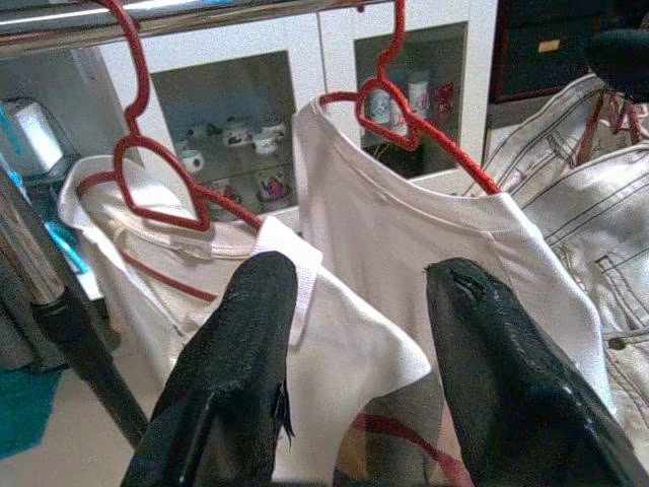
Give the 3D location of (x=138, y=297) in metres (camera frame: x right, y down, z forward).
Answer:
(-0.148, 0.044, 0.320)

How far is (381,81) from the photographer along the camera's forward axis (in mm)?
272

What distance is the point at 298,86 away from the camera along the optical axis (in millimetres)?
773

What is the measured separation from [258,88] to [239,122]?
99 mm

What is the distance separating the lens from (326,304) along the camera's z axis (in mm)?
225

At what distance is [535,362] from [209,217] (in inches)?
8.82

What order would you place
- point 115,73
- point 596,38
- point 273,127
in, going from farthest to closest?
1. point 273,127
2. point 115,73
3. point 596,38

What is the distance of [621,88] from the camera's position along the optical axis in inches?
9.57

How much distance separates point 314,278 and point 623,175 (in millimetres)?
186

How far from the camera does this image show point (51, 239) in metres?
0.272

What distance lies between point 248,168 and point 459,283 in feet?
2.922

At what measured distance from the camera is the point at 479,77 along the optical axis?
2.861ft

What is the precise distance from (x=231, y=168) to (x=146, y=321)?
0.647 metres

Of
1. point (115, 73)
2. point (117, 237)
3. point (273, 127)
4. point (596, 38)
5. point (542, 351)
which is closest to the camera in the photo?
point (542, 351)

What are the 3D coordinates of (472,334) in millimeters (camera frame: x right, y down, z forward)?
(25, 17, 74)

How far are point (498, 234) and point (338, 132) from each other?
0.477 feet

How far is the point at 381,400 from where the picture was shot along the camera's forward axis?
0.235 meters

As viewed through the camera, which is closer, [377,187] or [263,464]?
[263,464]

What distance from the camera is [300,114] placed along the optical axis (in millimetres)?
330

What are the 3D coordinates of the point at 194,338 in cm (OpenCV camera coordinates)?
(-2.3, 1.7, 7.1)

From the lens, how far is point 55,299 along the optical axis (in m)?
0.269

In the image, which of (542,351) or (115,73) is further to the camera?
(115,73)

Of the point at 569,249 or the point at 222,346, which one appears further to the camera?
the point at 569,249
